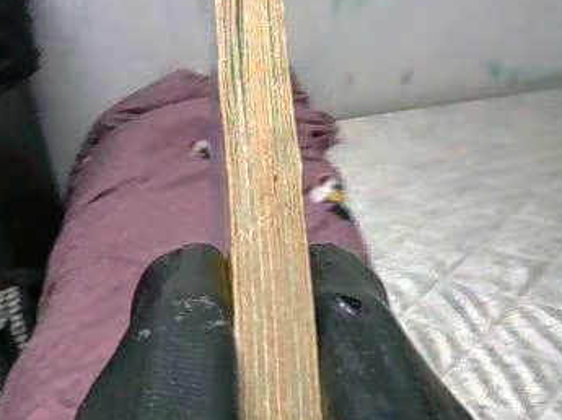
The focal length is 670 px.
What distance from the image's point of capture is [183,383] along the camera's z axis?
0.062 meters

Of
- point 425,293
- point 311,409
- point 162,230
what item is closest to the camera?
point 311,409

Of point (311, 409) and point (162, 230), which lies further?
point (162, 230)

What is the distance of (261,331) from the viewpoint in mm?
71

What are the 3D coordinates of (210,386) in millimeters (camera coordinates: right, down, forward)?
(-7, 17, 62)

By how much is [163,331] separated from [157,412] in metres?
0.011

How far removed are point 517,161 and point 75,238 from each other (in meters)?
0.715

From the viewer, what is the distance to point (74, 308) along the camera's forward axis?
82.7 cm

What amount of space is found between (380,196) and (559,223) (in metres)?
0.258

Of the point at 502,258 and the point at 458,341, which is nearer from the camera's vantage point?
the point at 458,341

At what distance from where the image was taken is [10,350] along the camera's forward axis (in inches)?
42.78

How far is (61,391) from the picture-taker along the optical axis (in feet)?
2.252

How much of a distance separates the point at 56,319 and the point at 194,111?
0.556 meters

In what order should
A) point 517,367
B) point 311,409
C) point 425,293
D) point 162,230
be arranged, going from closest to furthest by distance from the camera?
point 311,409 → point 517,367 → point 425,293 → point 162,230

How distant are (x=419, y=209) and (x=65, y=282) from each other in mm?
524

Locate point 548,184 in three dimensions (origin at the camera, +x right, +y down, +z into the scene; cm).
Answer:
(39.4, -3.6, 103.1)

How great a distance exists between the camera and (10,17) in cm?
100.4

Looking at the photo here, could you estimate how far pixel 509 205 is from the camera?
984 mm

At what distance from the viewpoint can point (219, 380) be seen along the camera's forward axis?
0.063 m

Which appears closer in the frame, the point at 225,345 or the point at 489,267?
the point at 225,345

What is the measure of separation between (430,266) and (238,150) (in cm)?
80.1

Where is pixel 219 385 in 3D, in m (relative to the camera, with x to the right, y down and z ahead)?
(-0.006, 0.017, 0.063)

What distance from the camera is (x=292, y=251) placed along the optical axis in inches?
3.09
